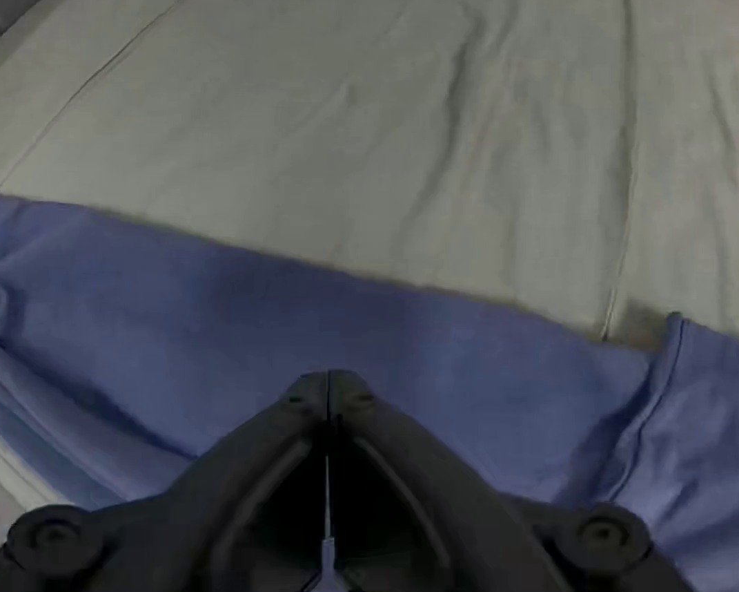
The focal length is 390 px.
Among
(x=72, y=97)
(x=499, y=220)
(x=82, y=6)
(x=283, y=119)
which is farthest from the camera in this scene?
(x=82, y=6)

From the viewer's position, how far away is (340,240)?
211 millimetres

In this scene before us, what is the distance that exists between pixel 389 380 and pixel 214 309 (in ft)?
0.31

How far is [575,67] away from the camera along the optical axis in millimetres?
254

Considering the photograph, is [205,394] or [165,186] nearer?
[205,394]

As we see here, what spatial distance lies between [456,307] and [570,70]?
8.80 inches

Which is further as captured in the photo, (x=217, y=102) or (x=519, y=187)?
(x=217, y=102)

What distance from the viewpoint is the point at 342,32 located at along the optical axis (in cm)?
28.1

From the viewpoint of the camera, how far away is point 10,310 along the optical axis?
0.19 m

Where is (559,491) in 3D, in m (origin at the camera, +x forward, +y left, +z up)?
(0.155, -0.087, -0.092)

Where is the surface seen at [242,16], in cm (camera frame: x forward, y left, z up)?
(30.4, 12.3, 27.4)

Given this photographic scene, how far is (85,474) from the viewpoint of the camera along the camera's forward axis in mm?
154

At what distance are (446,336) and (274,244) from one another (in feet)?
0.34

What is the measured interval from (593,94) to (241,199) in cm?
26.9

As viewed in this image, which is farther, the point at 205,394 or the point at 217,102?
the point at 217,102

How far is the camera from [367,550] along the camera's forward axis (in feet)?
0.27

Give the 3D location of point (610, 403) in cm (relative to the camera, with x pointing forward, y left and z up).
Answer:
(16.5, -11.5, -5.6)

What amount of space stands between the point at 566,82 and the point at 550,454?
0.838ft

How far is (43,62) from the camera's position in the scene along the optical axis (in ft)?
1.06

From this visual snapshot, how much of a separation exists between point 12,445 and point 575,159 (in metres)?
0.40

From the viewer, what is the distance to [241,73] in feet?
0.88

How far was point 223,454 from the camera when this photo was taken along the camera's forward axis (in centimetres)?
7.3

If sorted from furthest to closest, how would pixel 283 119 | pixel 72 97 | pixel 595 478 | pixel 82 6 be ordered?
pixel 82 6 → pixel 72 97 → pixel 283 119 → pixel 595 478
